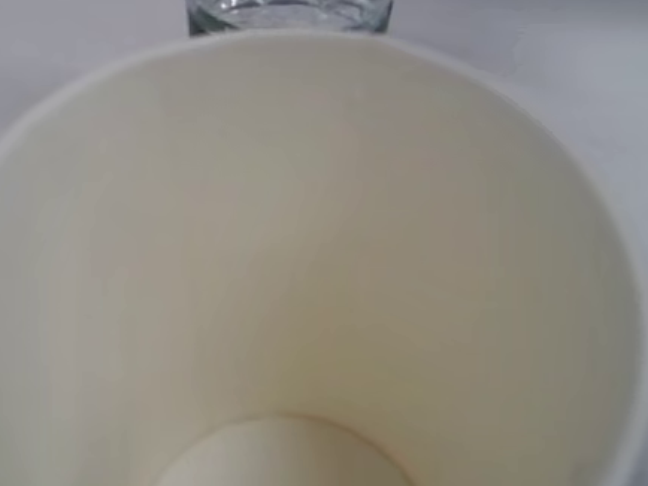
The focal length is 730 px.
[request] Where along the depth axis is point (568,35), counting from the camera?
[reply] 349 millimetres
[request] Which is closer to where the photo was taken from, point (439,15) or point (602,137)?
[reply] point (602,137)
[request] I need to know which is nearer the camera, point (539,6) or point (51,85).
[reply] point (51,85)
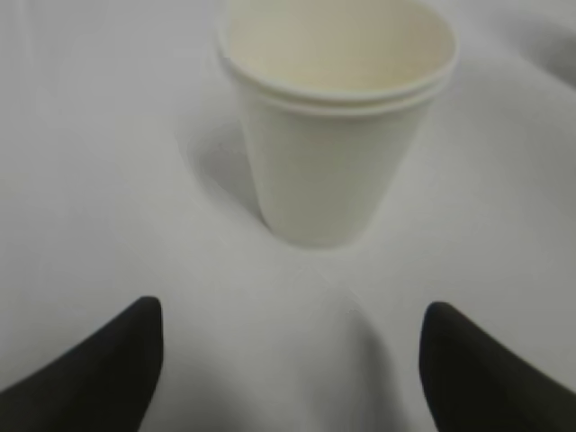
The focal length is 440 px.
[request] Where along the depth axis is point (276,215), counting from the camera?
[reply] 173 millimetres
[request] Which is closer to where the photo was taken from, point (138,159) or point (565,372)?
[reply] point (565,372)
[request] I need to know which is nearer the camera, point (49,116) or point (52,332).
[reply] point (52,332)
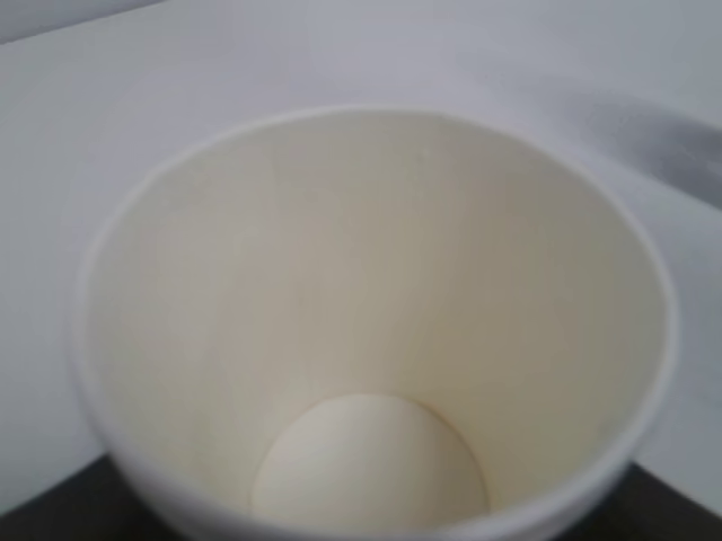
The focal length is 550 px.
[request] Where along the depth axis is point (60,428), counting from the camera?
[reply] 140 millimetres
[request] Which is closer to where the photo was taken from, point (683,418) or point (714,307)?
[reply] point (683,418)
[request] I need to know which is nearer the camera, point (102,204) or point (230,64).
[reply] point (102,204)
